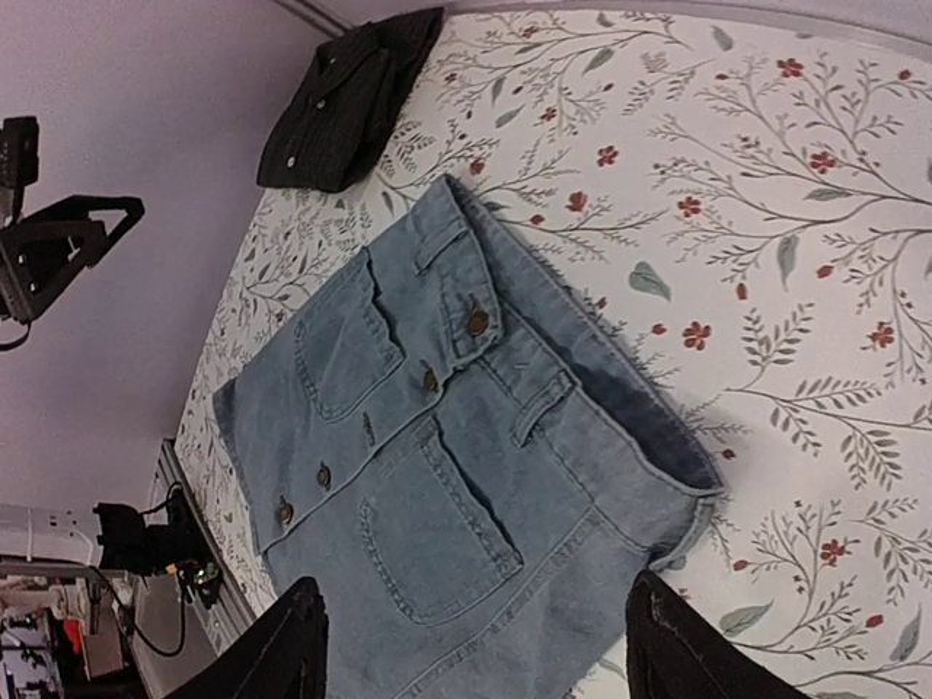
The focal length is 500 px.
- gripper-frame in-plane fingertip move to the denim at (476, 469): right 0.2 inches and down 5.0 inches
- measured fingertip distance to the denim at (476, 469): 9.3 inches
